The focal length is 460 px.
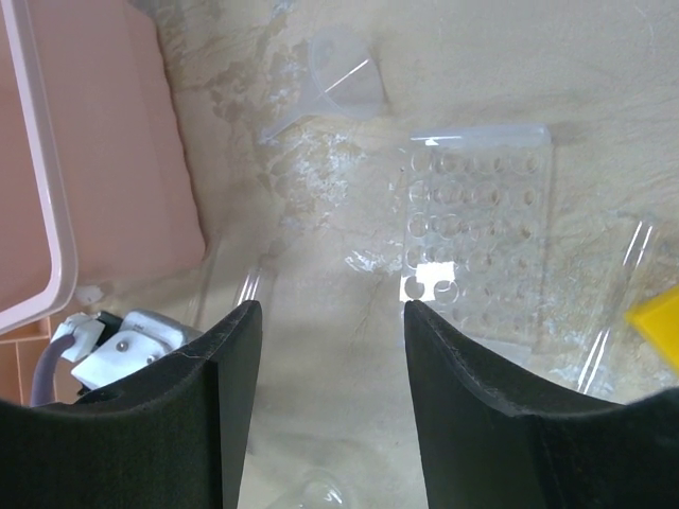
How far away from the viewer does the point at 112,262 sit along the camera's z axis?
1.036 ft

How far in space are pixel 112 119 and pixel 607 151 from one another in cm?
33.7

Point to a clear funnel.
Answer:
[341,80]

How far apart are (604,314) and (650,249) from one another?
0.139 ft

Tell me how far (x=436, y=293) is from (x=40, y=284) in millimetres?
386

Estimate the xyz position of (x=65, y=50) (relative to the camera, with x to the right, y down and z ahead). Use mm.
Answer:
(-194, -144, 323)

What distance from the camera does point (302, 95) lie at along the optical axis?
0.35 m

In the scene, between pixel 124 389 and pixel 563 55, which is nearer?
pixel 124 389

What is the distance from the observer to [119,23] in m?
0.39

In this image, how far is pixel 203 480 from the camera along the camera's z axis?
8.3 centimetres

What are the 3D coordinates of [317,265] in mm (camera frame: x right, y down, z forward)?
(-17, 9, 355)

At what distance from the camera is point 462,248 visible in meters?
0.30

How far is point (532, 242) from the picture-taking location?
10.84 inches

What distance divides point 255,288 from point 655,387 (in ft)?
0.93

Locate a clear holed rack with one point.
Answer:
(479, 229)

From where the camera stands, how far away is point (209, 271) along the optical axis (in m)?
0.41

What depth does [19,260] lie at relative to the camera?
0.44m

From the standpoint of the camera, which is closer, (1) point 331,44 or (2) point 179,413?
(2) point 179,413

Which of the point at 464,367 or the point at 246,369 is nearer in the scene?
the point at 464,367
